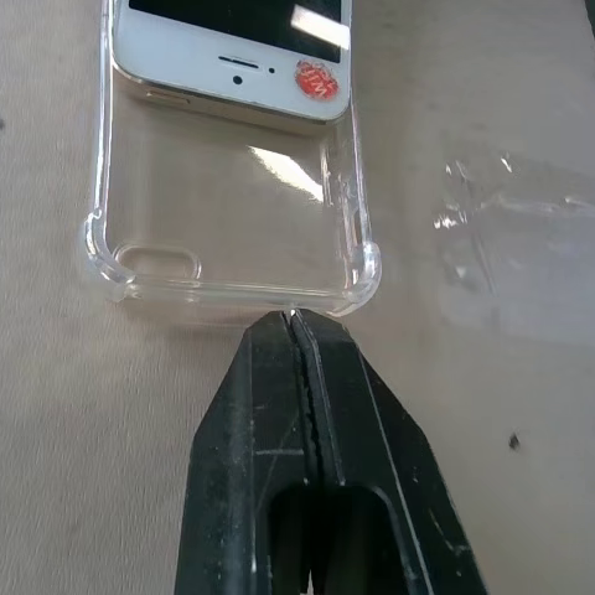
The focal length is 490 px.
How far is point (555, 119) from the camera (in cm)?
15.9
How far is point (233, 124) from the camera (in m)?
0.118
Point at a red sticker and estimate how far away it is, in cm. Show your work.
Position in the image: (316, 81)
Edge pixels: (298, 64), (331, 98)
Span in pixels = sqrt((331 - 298)^2 + (98 - 64)^2) = 47 px
Physical span ≈ 1.2 cm
Distance = focal length * physical span / span in pixels = 490 * 1.2 / 47 = 12.5 cm
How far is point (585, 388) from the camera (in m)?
0.129
